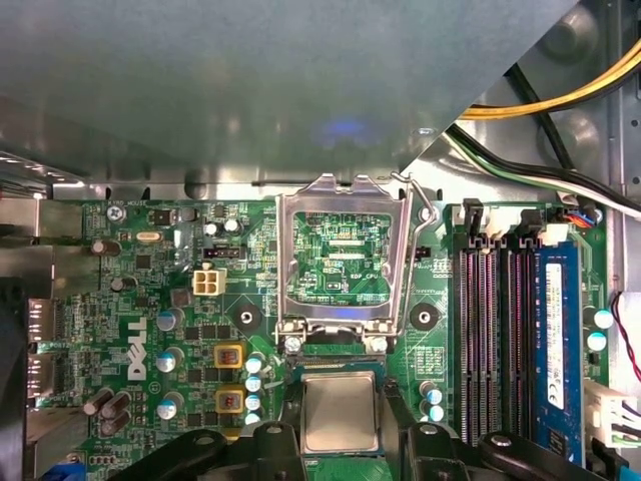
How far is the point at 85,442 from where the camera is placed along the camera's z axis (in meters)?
0.17

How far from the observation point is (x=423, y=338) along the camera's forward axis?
0.555 feet

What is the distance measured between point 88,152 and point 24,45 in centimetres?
7.0

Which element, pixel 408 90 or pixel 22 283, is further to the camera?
pixel 22 283

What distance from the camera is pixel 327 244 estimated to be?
0.17 m

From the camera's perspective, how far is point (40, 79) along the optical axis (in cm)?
7.4

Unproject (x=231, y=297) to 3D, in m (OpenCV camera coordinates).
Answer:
(-0.038, 0.022, 0.168)

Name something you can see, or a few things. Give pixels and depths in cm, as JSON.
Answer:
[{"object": "cpu", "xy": [341, 419], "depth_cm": 15.9}, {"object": "motherboard", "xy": [151, 291], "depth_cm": 16.8}, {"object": "open socket", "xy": [323, 362], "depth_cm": 16.3}]

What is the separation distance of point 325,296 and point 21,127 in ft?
0.38

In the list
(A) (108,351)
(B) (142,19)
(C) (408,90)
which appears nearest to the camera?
(B) (142,19)

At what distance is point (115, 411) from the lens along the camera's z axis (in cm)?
15.7

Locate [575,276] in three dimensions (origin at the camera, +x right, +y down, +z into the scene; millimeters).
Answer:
(90, 11, 139)

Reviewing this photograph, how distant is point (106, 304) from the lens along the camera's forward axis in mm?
168

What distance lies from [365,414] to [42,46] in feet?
0.50

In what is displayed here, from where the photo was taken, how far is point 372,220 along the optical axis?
6.71 inches

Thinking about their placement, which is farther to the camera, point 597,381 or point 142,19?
point 597,381

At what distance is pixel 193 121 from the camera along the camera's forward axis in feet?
0.32

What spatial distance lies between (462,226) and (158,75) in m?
0.13
